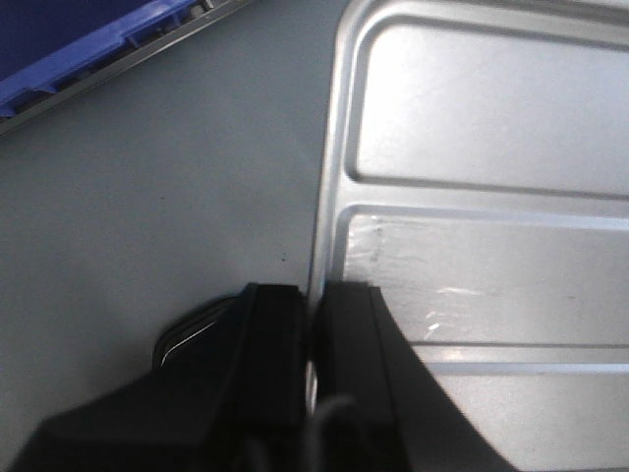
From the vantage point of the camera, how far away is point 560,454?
15.5 centimetres

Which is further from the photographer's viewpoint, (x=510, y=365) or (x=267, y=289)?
(x=510, y=365)

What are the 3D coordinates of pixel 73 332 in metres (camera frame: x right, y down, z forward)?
(-0.432, 0.223, 0.918)

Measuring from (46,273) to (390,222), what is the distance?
944mm

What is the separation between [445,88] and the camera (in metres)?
0.120

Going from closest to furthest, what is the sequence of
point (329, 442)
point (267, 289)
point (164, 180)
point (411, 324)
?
1. point (329, 442)
2. point (267, 289)
3. point (411, 324)
4. point (164, 180)

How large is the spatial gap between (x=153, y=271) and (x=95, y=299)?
0.389ft

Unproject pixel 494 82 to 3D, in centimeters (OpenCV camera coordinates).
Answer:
(4.7, -3.3, 12.1)

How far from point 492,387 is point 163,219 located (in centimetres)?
84.8

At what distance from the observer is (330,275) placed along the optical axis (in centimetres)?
12.4

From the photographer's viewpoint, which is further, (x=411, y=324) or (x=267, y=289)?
(x=411, y=324)

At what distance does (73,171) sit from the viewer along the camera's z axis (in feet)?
3.007

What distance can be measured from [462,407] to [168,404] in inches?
4.29

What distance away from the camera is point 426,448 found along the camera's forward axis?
0.061 metres

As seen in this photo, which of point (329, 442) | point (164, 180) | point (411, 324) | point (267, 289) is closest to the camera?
point (329, 442)

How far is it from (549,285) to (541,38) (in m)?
0.067

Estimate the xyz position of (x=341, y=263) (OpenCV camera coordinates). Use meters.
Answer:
(0.010, 0.013, 0.127)

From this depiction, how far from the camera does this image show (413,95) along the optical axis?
0.119 m

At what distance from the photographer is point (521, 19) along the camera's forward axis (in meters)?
0.118

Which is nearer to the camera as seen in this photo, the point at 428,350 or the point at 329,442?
the point at 329,442

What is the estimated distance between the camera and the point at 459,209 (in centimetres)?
12.8

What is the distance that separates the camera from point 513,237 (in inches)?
5.21

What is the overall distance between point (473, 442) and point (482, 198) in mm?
78
